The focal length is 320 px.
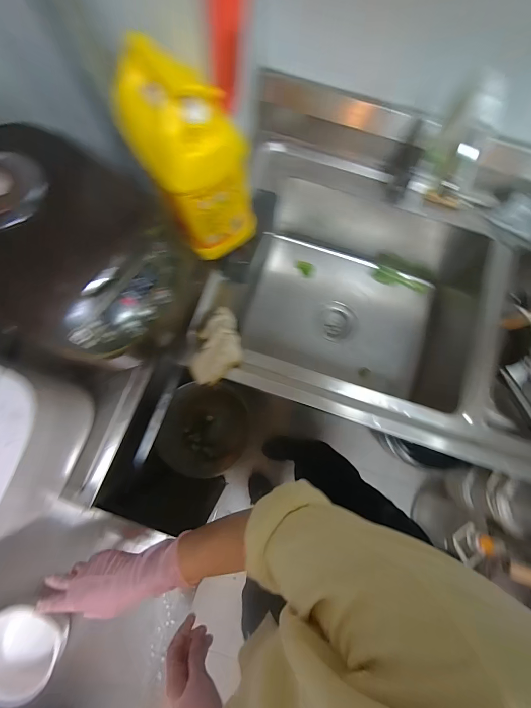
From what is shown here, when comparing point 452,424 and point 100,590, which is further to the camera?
point 452,424

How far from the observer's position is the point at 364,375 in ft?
2.870

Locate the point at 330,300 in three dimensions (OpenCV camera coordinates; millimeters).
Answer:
(186, -153, 933)

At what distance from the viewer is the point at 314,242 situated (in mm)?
963

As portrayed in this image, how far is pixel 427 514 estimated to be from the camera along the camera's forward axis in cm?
123.5

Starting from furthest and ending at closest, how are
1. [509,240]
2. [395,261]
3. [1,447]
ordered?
[395,261] > [509,240] > [1,447]

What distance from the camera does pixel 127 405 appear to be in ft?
1.964

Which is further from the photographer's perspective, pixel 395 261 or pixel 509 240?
pixel 395 261

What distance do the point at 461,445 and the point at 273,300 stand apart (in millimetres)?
559

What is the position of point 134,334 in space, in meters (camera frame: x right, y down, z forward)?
(-0.179, -0.027, 0.445)

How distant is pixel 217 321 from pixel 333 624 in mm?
494

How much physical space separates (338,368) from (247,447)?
24.50 inches

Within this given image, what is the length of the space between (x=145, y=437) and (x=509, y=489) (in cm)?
107.3

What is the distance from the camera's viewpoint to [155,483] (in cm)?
81.5

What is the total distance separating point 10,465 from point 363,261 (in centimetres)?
91.9

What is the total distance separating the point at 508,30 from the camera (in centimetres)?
76.0

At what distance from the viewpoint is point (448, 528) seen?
46.26 inches

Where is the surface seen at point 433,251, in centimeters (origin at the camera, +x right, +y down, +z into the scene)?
(47.5, -29.1, 92.2)

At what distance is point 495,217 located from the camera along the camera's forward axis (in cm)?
70.7

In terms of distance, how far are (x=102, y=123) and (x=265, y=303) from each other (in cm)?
51.6

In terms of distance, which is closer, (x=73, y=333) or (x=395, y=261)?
(x=73, y=333)

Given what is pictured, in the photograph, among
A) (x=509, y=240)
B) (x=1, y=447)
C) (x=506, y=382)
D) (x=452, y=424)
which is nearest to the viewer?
(x=1, y=447)

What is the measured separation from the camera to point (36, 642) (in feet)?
1.784
